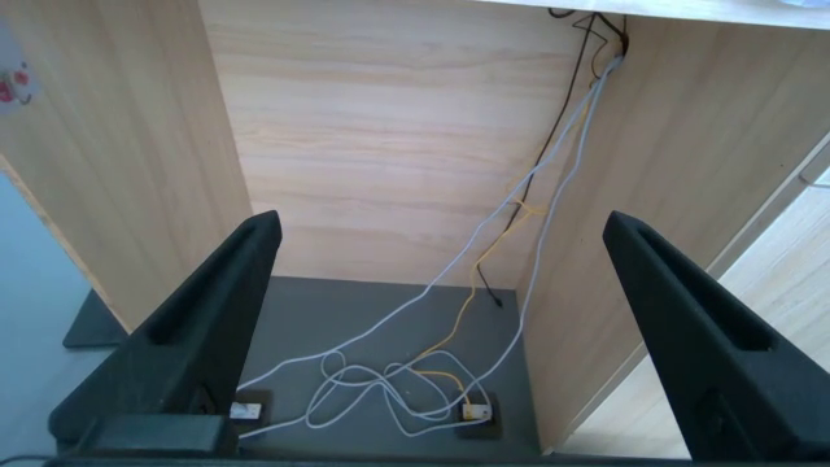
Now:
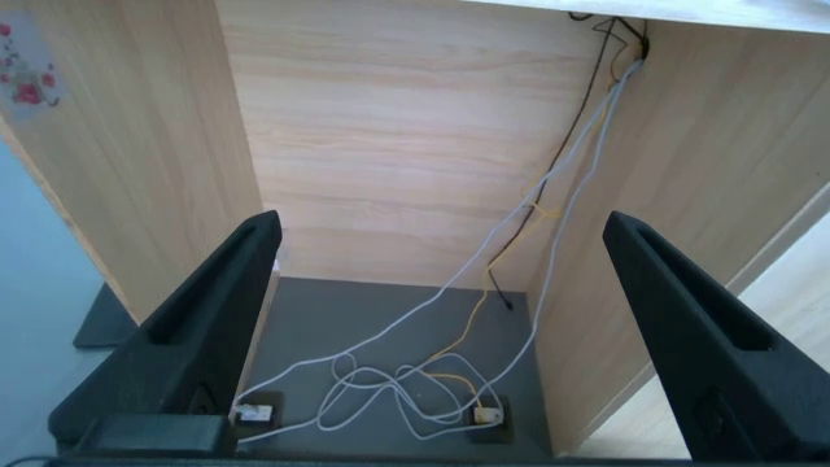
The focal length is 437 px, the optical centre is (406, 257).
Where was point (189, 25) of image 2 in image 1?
[171, 24]
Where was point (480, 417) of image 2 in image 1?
[468, 413]
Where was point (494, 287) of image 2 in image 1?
[483, 284]
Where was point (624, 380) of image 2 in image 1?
[606, 375]
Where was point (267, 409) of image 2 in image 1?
[256, 407]
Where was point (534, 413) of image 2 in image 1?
[523, 409]
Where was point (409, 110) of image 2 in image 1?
[393, 109]
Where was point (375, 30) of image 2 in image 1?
[357, 29]
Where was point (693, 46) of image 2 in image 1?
[668, 42]
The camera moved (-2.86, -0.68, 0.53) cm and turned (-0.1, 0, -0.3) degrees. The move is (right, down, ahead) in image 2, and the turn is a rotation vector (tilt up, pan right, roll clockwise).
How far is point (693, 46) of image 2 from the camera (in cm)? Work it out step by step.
In image 1: (668, 42)
Lens distortion: too large to triangulate
Depth ≈ 59.3 cm
